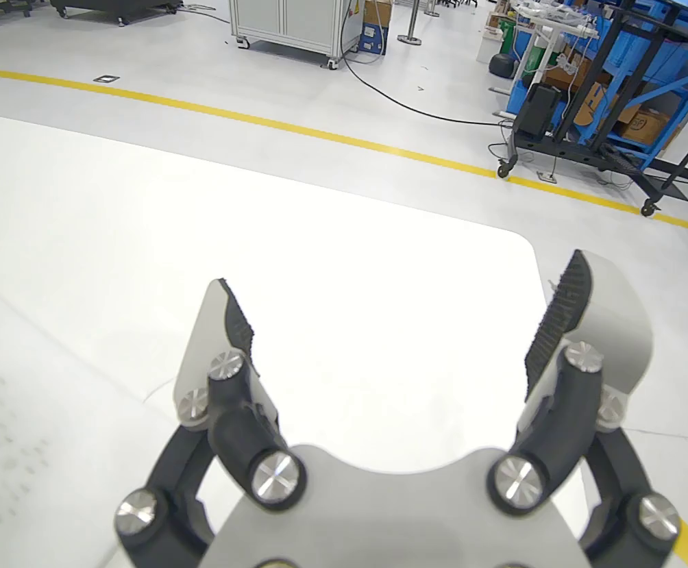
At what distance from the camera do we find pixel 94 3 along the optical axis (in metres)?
2.919

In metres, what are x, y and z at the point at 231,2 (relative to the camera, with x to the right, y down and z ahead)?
(-0.991, -2.441, 2.691)

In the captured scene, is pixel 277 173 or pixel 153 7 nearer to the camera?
pixel 277 173

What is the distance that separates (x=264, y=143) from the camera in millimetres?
1863

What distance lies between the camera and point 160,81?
2.289 meters

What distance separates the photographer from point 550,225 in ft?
5.163

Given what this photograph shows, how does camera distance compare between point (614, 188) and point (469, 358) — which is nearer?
point (469, 358)

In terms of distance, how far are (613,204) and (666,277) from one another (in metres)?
0.593

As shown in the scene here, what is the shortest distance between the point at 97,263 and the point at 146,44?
348.4 cm

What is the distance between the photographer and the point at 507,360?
30.7cm

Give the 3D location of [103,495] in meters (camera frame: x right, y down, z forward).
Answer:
(-0.155, 0.136, 0.224)

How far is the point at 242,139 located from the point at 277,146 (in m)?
0.203

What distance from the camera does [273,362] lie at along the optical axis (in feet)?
0.958

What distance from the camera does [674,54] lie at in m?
1.534

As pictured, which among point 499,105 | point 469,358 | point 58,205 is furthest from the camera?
point 499,105

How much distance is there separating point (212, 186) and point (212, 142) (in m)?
1.644

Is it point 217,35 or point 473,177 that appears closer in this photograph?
point 473,177

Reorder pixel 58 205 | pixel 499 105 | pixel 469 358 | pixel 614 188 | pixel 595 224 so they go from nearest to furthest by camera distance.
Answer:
pixel 469 358 < pixel 58 205 < pixel 595 224 < pixel 614 188 < pixel 499 105

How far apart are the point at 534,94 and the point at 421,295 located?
1953 mm

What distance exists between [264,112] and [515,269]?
2158mm

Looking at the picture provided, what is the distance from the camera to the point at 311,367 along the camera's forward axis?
292 mm

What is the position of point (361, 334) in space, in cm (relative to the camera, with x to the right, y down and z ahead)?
(1.9, 4.7, 31.4)

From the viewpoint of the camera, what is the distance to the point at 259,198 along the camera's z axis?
1.382ft
